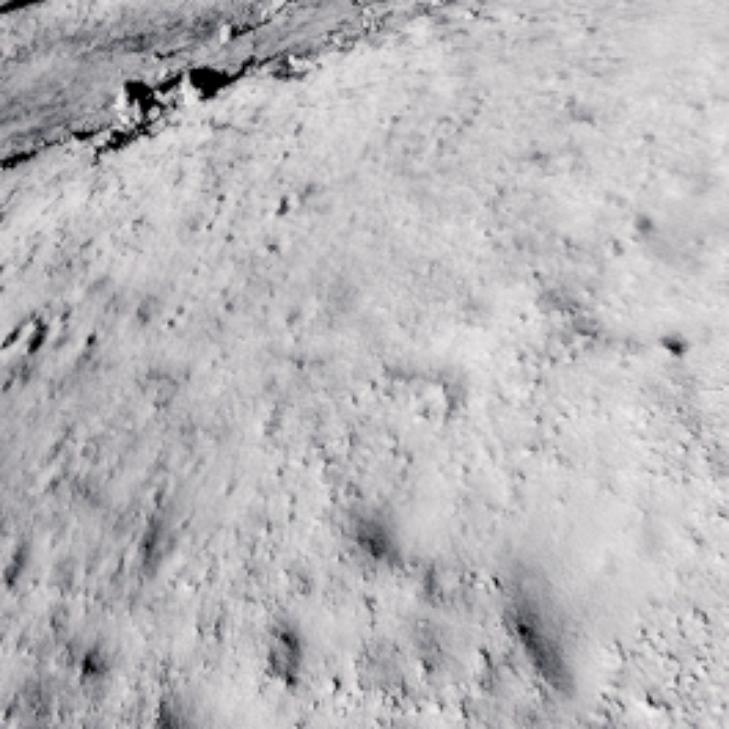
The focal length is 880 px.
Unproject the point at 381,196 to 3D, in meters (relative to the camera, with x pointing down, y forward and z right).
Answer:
(-2.64, 13.74, 0.22)

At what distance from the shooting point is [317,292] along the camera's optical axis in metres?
12.2

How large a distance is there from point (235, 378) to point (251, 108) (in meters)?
14.5

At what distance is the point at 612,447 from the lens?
777cm

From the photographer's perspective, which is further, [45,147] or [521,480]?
[45,147]

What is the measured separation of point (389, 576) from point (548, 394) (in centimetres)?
219

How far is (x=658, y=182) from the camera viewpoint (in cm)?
1026

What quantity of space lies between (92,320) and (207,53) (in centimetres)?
3896

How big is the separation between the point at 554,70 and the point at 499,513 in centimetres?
881

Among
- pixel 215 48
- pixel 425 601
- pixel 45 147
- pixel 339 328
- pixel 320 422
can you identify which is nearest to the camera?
pixel 425 601

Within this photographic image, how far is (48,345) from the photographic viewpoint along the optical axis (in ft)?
50.0

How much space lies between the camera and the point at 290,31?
41574 millimetres

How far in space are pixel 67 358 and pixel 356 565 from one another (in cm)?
814

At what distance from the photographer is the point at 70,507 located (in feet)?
34.8

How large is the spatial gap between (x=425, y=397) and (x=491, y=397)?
75 centimetres

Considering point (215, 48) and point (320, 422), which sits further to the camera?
point (215, 48)

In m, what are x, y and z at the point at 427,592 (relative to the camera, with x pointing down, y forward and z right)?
(1.65, 7.46, 0.40)

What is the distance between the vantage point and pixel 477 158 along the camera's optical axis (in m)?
13.1

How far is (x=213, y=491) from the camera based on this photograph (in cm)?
965

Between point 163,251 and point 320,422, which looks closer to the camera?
point 320,422

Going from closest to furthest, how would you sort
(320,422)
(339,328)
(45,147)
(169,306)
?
(320,422) → (339,328) → (169,306) → (45,147)

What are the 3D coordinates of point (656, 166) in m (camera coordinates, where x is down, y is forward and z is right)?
(-2.32, 10.53, 3.22)

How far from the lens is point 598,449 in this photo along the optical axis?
781cm
